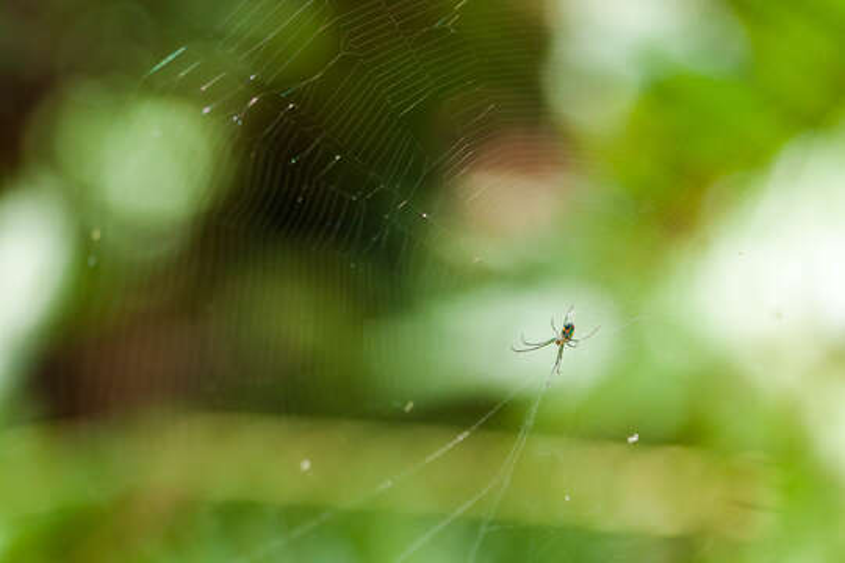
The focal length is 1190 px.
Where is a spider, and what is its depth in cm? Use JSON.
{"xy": [557, 340], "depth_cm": 25.4}
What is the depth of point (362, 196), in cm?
26.7
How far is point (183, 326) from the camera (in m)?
0.304
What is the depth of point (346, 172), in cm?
26.4
